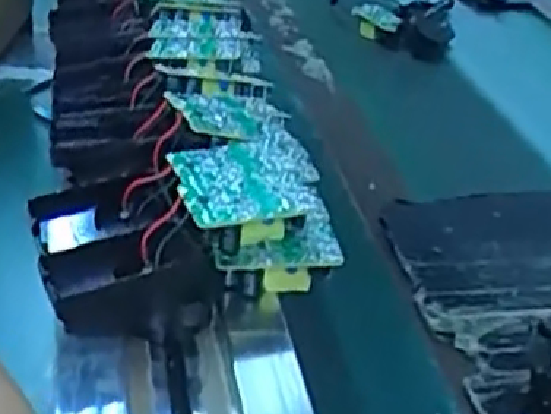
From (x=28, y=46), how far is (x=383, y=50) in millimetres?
388

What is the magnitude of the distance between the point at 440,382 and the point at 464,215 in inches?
7.62

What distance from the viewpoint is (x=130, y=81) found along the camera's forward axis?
60.6cm

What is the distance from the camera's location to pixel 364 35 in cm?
102.0

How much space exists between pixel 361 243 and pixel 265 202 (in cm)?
19.7

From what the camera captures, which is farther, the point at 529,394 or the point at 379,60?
the point at 379,60

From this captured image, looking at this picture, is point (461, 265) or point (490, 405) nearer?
point (490, 405)

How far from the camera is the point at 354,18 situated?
1.011m

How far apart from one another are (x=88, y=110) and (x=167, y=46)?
8.8 centimetres

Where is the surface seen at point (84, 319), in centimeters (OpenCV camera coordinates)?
(-9.1, 5.3, 42.4)

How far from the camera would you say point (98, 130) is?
0.542 m

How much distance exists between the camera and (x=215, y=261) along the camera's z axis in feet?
1.468

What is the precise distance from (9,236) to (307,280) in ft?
1.203

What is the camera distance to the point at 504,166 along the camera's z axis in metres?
0.911

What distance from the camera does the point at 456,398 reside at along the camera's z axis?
0.502 meters

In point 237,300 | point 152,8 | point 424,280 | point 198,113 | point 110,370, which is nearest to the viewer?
point 110,370

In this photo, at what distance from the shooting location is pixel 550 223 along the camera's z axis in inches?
25.75

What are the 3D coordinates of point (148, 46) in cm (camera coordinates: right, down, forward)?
(-9.0, -11.3, 62.8)

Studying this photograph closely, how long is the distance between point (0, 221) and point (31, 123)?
97 millimetres

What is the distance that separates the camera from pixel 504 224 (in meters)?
0.653

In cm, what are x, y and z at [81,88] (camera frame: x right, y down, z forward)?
(-12.9, -7.9, 59.1)

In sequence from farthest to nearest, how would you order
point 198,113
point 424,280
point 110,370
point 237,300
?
1. point 424,280
2. point 198,113
3. point 237,300
4. point 110,370

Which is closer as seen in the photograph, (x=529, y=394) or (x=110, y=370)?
(x=110, y=370)
